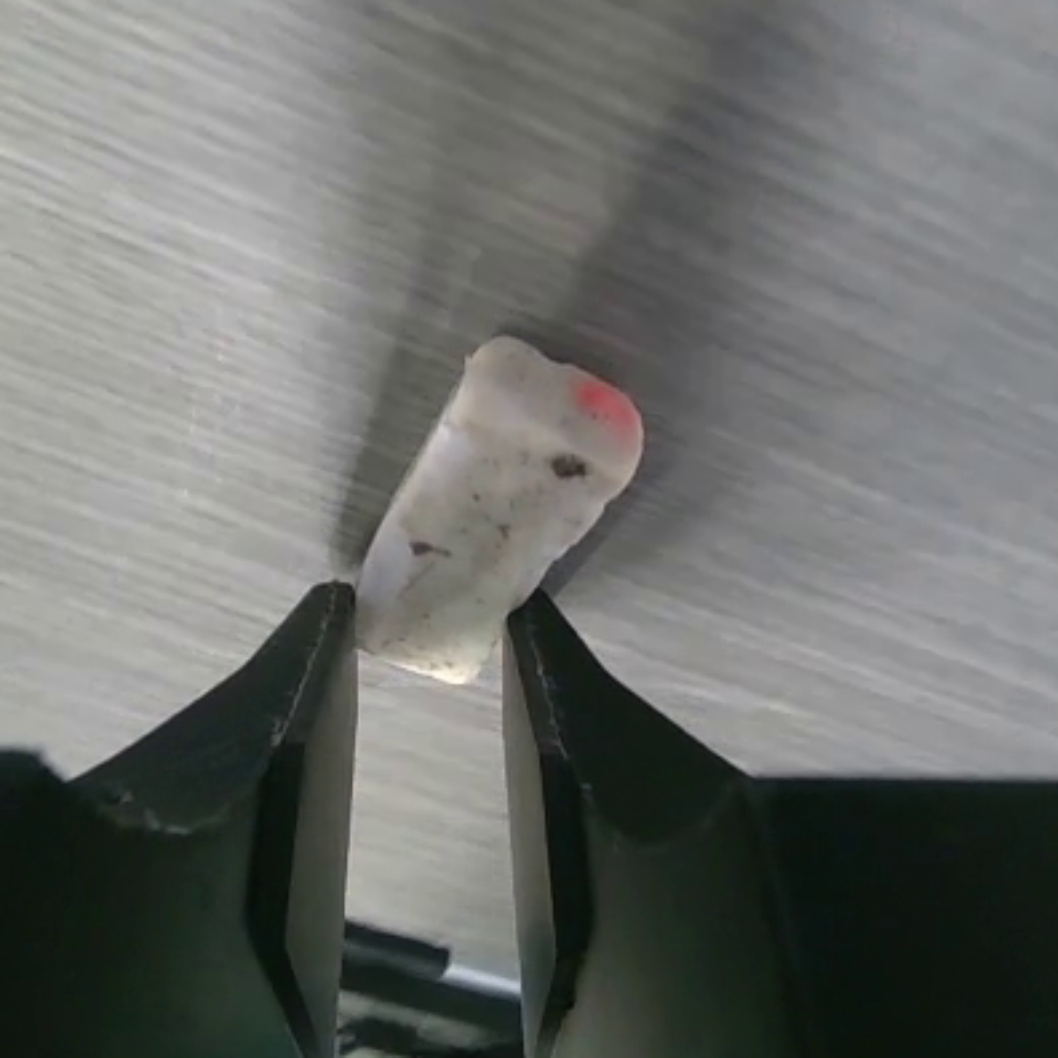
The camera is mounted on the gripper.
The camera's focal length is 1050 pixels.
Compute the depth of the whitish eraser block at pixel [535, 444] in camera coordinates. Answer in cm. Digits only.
11.4
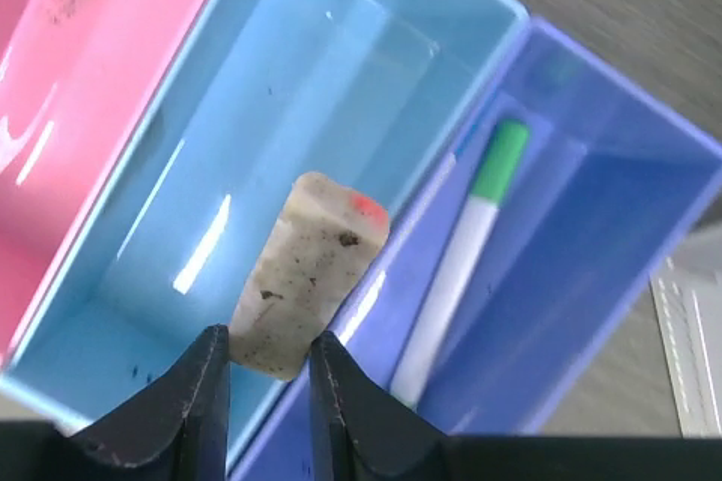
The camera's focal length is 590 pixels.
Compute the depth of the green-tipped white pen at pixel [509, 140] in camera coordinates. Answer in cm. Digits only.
21.7
